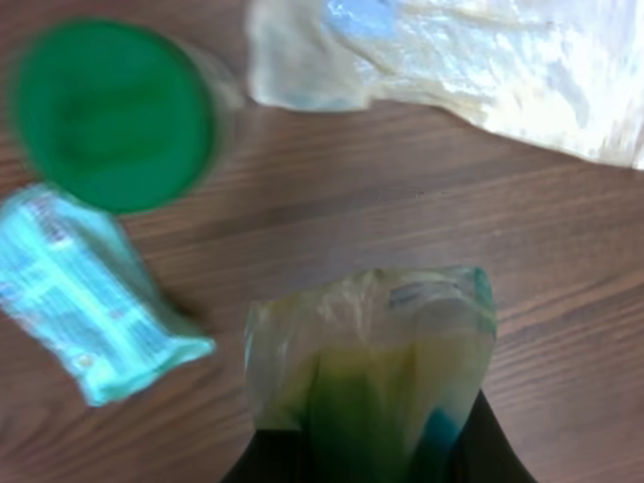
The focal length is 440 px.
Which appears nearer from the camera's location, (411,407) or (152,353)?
(411,407)

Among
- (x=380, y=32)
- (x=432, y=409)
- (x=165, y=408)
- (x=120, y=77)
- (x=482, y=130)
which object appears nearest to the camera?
(x=432, y=409)

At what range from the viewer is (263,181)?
246 millimetres

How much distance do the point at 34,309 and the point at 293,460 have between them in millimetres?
235

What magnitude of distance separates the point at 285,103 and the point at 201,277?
4.39 inches

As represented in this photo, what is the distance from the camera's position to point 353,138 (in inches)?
9.30

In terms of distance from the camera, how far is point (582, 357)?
27.5cm

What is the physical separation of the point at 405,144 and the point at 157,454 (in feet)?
0.87

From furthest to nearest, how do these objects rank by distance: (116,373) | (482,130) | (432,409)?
1. (116,373)
2. (482,130)
3. (432,409)

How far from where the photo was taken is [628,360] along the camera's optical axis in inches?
10.81

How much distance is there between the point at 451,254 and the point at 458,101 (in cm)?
9.0

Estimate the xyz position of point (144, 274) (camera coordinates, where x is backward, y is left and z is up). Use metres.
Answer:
(-0.264, 0.102, -0.019)

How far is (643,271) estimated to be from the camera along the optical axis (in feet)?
0.83

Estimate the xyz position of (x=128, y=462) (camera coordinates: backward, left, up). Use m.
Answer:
(-0.312, 0.133, -0.152)

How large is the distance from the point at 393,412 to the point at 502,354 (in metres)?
0.24

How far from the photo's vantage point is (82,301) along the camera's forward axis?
24.4 centimetres

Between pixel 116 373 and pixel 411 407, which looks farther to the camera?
pixel 116 373

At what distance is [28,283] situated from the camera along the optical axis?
243 mm

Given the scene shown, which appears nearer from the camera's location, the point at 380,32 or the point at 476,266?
the point at 380,32

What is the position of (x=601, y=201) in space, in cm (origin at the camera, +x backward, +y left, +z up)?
(-24.1, -16.5, 2.3)

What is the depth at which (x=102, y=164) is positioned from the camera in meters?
0.16

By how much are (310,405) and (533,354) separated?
248 millimetres

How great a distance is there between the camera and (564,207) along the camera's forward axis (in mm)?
243
